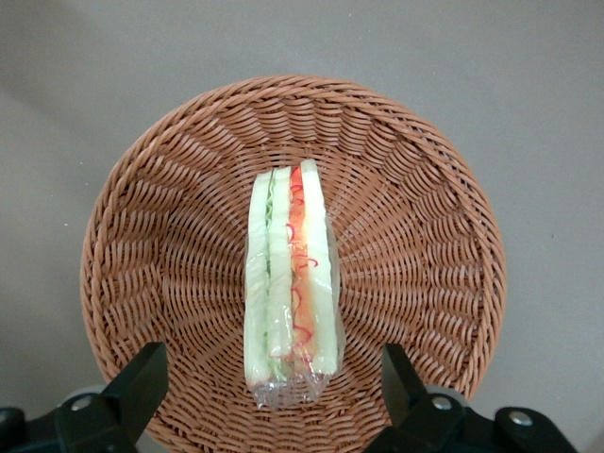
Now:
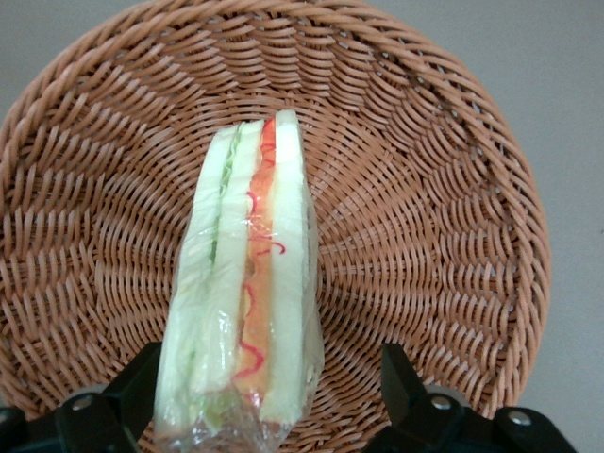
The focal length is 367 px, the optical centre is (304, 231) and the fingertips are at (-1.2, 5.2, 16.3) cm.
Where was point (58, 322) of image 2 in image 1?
[139, 325]
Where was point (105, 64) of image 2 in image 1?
[178, 135]
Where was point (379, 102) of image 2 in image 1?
[376, 150]
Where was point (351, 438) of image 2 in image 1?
[366, 406]
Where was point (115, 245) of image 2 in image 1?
[178, 264]
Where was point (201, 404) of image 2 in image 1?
[277, 363]
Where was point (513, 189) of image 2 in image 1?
[476, 212]
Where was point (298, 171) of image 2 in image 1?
[322, 207]
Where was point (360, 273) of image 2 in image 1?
[367, 277]
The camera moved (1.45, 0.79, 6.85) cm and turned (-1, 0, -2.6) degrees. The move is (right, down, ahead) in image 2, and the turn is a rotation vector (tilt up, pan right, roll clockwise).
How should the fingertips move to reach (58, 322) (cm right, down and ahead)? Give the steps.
Same point in image 1: (139, 325)
Lens distortion: small
Without the rotation = (139, 325) rotated by (1, 0, 2.6) degrees = (136, 311)
Parallax in x = 136 - 58 = 78 px
Pixels from centre = 136 - 304 = -168 px
Depth = (focal length * move right - pixels from centre * move ahead) / parallax = (367 * 1.45 - (-168) * 6.85) / 78 = (532.15 - (-1150.8)) / 78 = 1682.95 / 78 = 21.6 cm
Right of the camera: about -14.7 cm
Down from the camera: about 5.4 cm
Offset = (right, down, depth) - fingertips = (-14.7, 5.4, 21.6) - (-1.2, 5.2, 16.3) = (-13.5, 0.2, 5.3) cm
Between the fingers? no
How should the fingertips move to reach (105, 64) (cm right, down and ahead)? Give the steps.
Same point in image 1: (178, 135)
Lens distortion: small
Without the rotation = (178, 135) rotated by (1, 0, 2.6) degrees = (182, 122)
Parallax in x = 182 - 105 = 77 px
Pixels from centre = 182 - 304 = -122 px
Depth = (focal length * move right - pixels from centre * move ahead) / parallax = (367 * 1.45 - (-122) * 6.85) / 77 = (532.15 - (-835.7)) / 77 = 1367.85 / 77 = 17.8 cm
Right of the camera: about -9.8 cm
Down from the camera: about -8.2 cm
Offset = (right, down, depth) - fingertips = (-9.8, -8.2, 17.8) - (-1.2, 5.2, 16.3) = (-8.6, -13.4, 1.5) cm
Between the fingers? no
